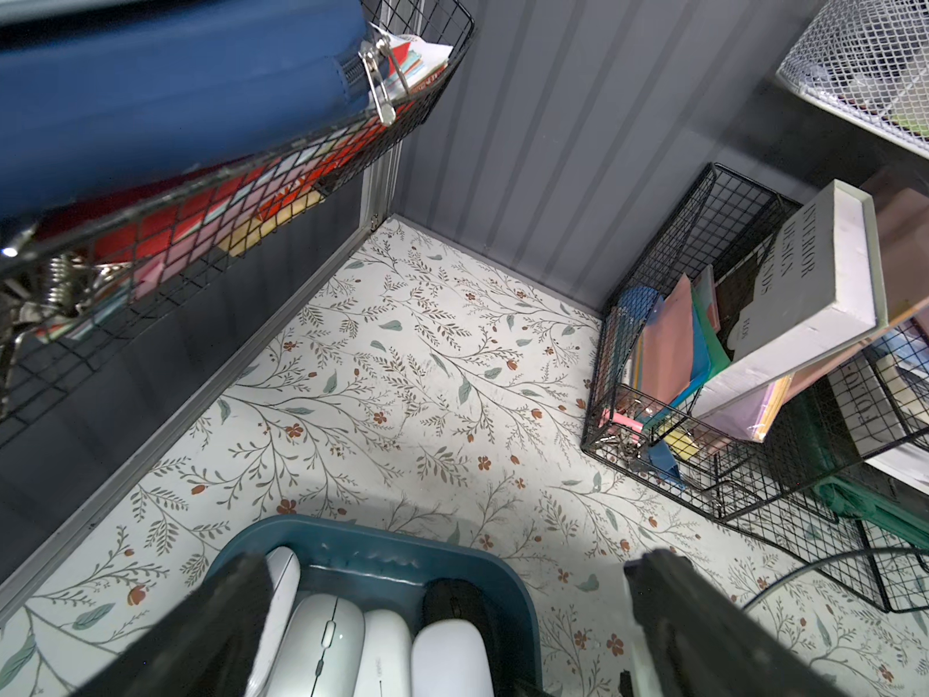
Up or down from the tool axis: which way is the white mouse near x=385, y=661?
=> Down.
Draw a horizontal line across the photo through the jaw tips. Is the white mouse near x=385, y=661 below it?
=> Yes.
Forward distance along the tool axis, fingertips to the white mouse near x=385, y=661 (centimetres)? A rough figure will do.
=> 10 centimetres.
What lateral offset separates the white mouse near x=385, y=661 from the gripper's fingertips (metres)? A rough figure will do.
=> Left 0.05 metres.
